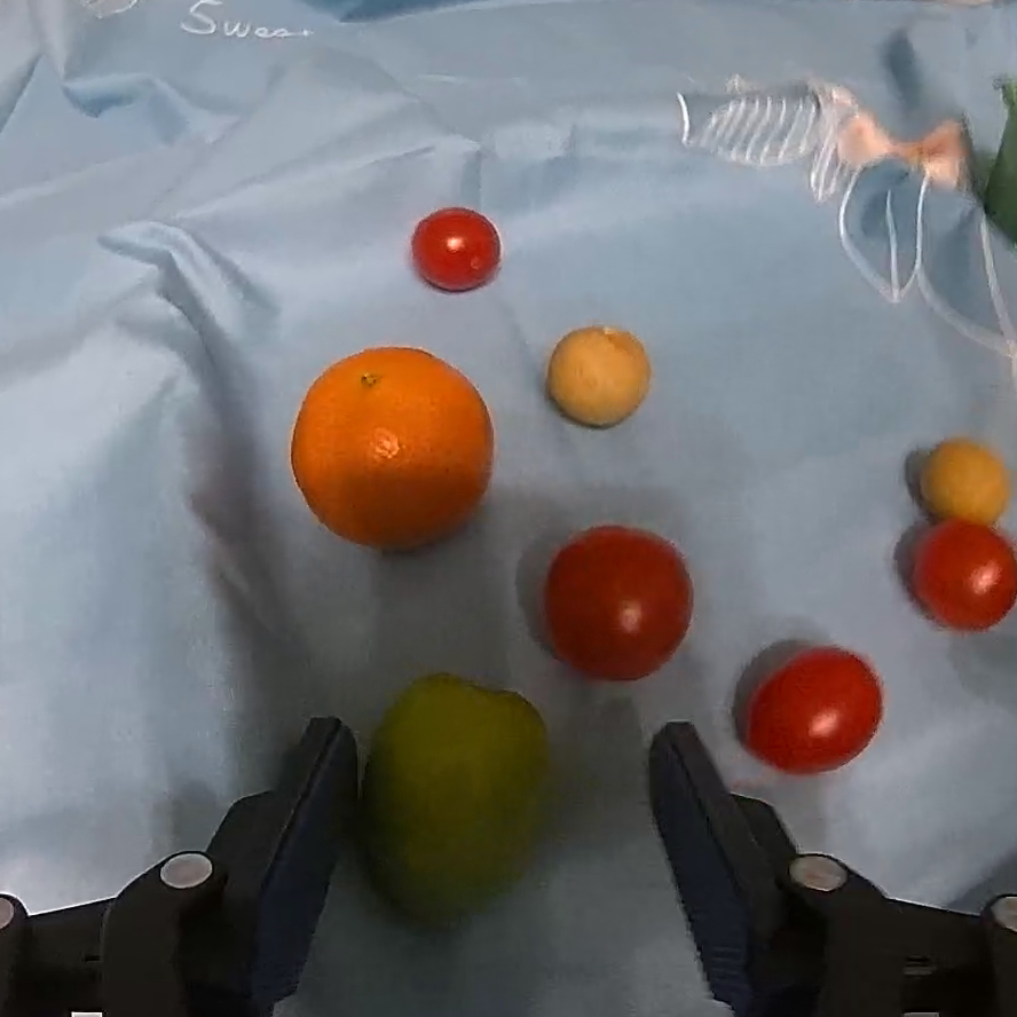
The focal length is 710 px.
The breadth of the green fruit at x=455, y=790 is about 0.03 m.
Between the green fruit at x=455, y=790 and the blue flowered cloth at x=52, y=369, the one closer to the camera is the green fruit.
